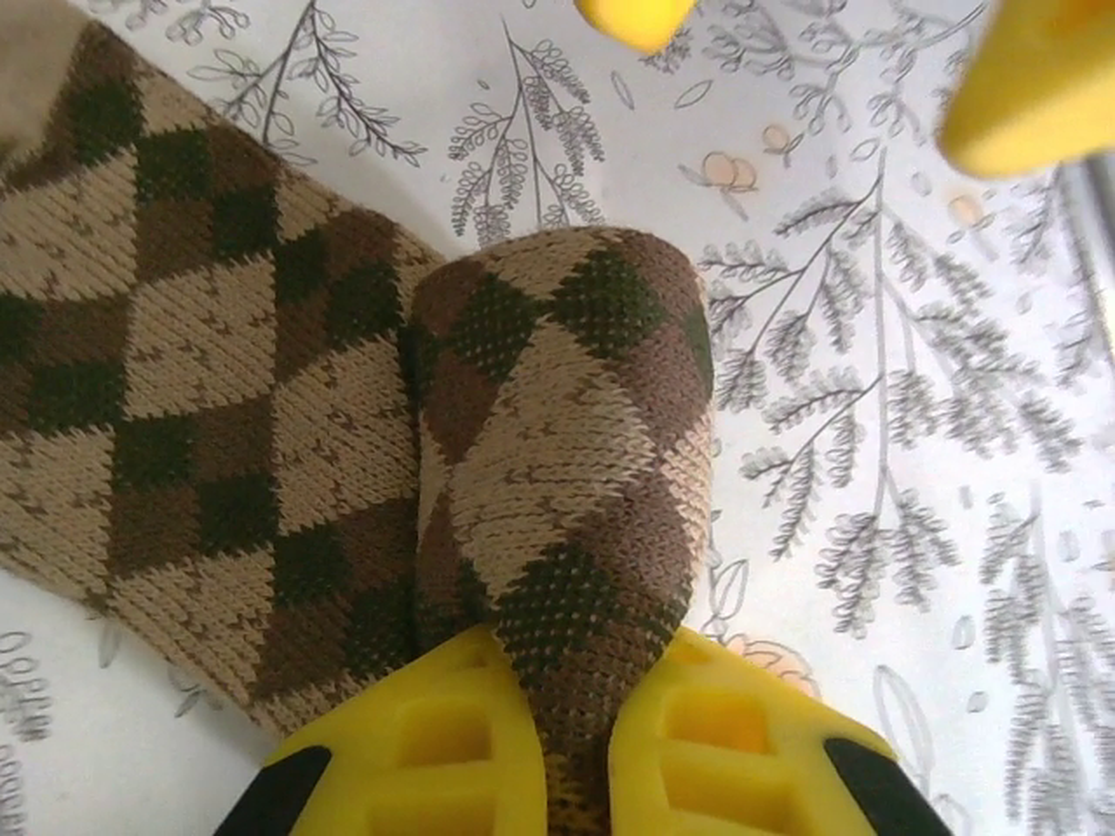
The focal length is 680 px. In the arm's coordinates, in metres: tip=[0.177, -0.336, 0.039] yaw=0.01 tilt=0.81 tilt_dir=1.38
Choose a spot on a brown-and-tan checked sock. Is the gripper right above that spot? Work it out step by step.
Brown-and-tan checked sock: pixel (307, 448)
Spot straight below the gripper: (545, 666)
Gap right in the picture ≈ -0.040 m
Gap up in the picture ≈ 0.033 m
Picture right, in the arm's axes = (cos(yaw), sin(yaw)) = (cos(0.01), sin(0.01)) = (1.000, 0.010)
Picture up, in the arm's axes = (-sin(yaw), cos(yaw)) = (-0.010, 1.000)
Move = gap right · picture right + gap up · picture up = -0.040 · (1.000, 0.010) + 0.033 · (-0.010, 1.000) = (-0.040, 0.033) m
New position = tip + move = (0.177, -0.336) + (-0.040, 0.033) = (0.137, -0.303) m
Length of the move = √((-0.040)² + 0.033²) = 0.052 m
Lined up (within 0.02 m)? 0.052 ≥ 0.02, so no
